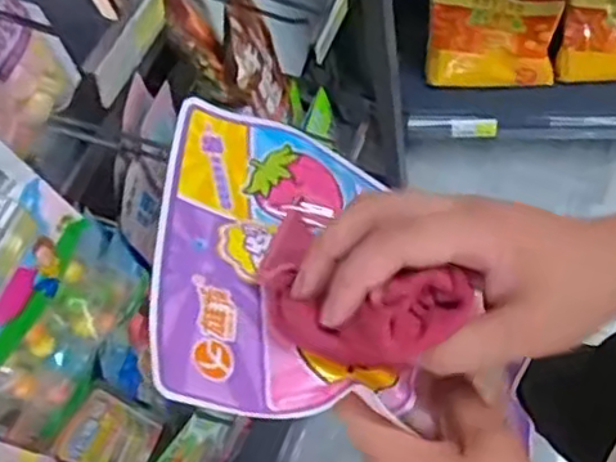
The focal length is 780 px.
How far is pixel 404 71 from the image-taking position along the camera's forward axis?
4.690ft

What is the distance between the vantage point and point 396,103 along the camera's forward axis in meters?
1.462

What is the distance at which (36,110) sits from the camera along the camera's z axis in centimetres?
78.5

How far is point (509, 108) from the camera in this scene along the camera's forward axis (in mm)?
1430

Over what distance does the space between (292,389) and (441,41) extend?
1.158 meters

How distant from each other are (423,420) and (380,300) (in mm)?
104

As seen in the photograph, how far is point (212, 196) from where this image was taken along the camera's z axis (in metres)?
0.416

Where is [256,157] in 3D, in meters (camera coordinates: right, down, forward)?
(-0.025, -0.039, 0.439)

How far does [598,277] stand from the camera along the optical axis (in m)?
0.332

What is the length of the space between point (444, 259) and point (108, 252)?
615mm

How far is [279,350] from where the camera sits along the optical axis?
0.348 metres

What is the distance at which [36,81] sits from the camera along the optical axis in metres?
0.773

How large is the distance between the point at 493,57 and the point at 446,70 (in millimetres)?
87

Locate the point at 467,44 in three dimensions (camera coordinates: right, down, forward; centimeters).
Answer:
(29.1, -33.4, 140.1)

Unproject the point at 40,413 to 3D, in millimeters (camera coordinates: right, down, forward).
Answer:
(-217, 155, 692)

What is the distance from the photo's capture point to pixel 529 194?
4.904 feet
